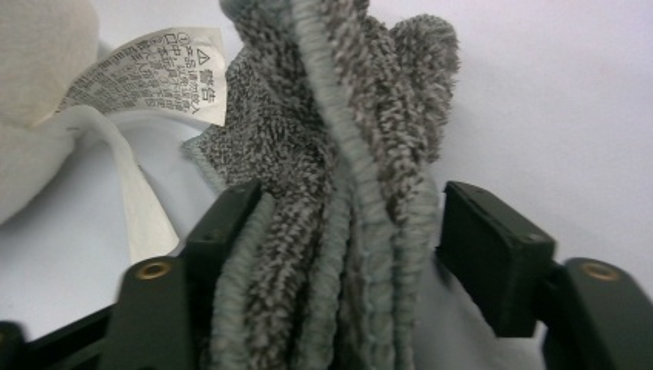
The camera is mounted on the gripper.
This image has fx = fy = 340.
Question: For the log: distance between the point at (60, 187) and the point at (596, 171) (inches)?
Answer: The segment joining the point at (60, 187) and the point at (596, 171) has a length of 8 inches.

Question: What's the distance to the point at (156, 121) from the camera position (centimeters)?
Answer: From the viewpoint of this photo, the point at (156, 121) is 15 centimeters away.

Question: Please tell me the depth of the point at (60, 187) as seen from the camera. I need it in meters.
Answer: The depth of the point at (60, 187) is 0.15 meters.

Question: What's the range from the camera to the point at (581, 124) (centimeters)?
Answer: The point at (581, 124) appears at a camera distance of 12 centimeters.

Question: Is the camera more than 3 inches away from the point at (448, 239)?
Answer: yes

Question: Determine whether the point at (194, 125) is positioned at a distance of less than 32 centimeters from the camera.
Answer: yes

